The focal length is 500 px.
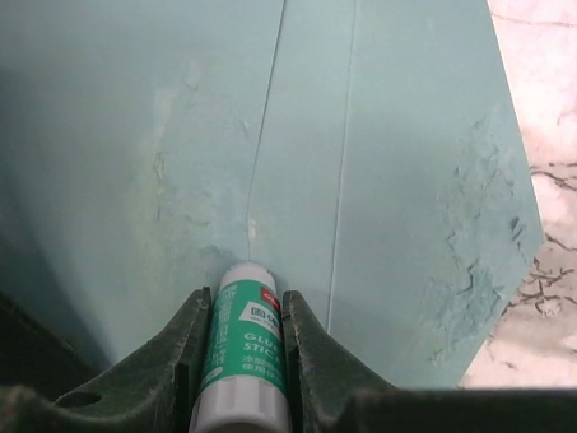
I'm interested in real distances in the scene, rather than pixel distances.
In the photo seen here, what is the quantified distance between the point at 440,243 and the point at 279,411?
0.300 feet

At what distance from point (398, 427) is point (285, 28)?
134mm

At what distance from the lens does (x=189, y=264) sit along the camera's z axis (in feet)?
0.512

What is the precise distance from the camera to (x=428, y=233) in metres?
0.159

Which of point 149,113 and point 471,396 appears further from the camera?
point 149,113

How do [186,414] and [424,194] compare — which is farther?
[424,194]

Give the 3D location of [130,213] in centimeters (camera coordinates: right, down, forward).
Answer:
(-4.9, -0.1, 15.3)

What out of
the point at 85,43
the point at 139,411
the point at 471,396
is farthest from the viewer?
the point at 85,43

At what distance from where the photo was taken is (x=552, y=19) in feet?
0.499

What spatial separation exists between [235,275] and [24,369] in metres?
0.063

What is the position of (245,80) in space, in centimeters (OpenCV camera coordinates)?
(-1.3, -4.0, 14.9)

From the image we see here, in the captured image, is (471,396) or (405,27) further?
(405,27)

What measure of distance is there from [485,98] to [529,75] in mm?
15

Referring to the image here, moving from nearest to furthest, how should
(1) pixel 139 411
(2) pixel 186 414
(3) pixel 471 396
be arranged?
(3) pixel 471 396 → (1) pixel 139 411 → (2) pixel 186 414

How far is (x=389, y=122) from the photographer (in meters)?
0.154

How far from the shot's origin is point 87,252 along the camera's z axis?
15.3 centimetres

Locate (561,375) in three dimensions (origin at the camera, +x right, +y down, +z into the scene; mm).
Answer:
(93, 54, 170)

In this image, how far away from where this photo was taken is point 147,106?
148 mm

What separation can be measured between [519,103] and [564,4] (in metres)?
0.031

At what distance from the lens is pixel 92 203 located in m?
0.152

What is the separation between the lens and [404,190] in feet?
0.515

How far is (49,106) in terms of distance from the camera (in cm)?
14.7

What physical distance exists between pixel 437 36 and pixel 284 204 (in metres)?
0.067
